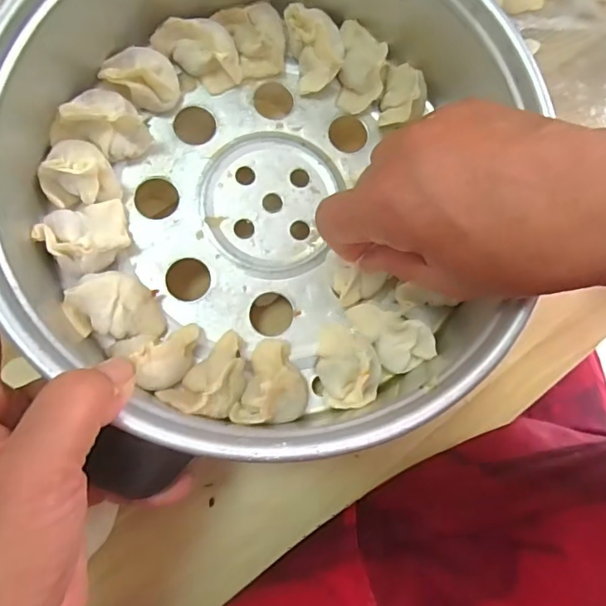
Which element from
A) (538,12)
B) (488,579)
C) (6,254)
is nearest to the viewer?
(488,579)

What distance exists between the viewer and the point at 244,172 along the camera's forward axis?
12.27 inches

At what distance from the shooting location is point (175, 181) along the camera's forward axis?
0.30 metres

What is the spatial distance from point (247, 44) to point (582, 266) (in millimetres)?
230

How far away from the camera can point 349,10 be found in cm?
31.0

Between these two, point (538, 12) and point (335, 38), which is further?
point (538, 12)

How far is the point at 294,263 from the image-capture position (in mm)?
308

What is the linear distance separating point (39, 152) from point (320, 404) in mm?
202

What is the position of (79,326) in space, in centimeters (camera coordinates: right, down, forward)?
(-11.2, 1.1, 27.5)

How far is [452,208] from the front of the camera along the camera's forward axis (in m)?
0.19

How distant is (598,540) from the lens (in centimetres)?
18.0

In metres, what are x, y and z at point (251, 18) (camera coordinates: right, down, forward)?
(-0.030, -0.164, 0.295)

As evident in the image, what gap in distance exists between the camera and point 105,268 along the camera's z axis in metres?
0.28

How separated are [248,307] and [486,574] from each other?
6.87 inches

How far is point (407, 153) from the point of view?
0.652ft

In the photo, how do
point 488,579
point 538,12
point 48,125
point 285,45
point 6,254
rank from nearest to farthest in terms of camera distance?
point 488,579
point 6,254
point 48,125
point 285,45
point 538,12

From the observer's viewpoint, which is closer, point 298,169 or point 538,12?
point 298,169

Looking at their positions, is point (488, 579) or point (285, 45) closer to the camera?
point (488, 579)

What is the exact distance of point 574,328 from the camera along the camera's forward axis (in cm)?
31.6

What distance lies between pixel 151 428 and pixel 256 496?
0.383ft

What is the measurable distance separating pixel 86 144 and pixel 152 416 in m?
0.16

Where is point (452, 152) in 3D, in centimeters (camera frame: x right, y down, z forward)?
(5.6, -5.6, 19.0)

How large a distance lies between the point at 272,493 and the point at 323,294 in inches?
4.43
